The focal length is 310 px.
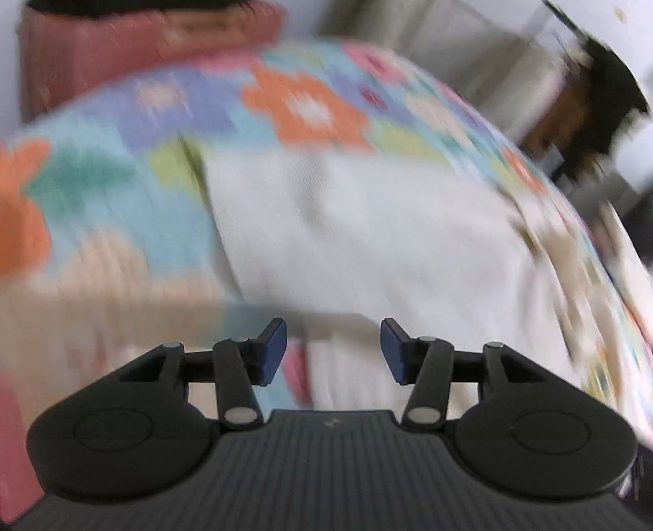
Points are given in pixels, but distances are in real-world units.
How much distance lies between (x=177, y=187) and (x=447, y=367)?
20.8 centimetres

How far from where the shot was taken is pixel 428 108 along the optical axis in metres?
0.562

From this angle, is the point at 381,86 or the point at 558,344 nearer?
the point at 558,344

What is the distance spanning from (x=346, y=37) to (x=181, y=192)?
114.2cm

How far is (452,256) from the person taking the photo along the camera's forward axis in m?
0.295

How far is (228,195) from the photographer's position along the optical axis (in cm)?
21.7

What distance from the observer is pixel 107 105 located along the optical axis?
0.704 feet

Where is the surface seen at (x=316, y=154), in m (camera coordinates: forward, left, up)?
(0.289, 0.010, 0.109)

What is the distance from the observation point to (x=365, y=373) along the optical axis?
189mm

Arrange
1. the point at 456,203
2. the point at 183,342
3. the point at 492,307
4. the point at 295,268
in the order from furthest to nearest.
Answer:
the point at 456,203 → the point at 492,307 → the point at 295,268 → the point at 183,342

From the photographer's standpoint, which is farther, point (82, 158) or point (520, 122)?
point (520, 122)

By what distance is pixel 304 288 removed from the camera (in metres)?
0.204

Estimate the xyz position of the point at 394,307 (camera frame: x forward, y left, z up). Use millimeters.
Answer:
(227, -50, -32)

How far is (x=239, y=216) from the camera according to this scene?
212 mm

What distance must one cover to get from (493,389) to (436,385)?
1.6 cm

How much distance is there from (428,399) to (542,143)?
1.223 metres

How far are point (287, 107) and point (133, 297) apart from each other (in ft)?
0.888

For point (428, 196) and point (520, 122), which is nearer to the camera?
point (428, 196)

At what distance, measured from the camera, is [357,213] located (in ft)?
0.872

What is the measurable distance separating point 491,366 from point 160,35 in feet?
1.429

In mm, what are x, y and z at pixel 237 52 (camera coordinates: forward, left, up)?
(375, 136, 323)

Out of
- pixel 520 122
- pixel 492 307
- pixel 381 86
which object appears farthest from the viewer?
pixel 520 122

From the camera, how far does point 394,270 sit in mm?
247
